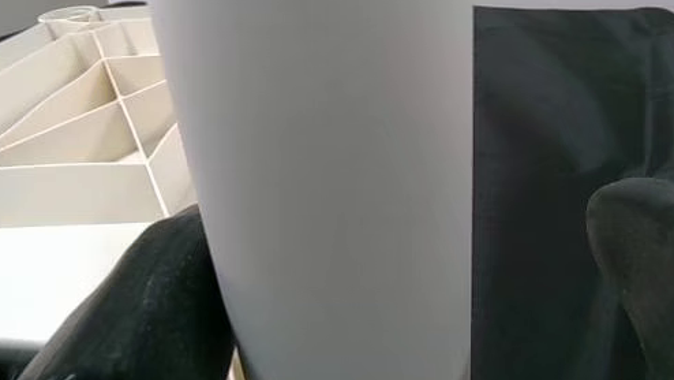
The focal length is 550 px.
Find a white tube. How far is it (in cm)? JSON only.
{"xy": [348, 174], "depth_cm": 5.8}
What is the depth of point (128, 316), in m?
0.061
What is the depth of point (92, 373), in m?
0.056
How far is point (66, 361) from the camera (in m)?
0.057
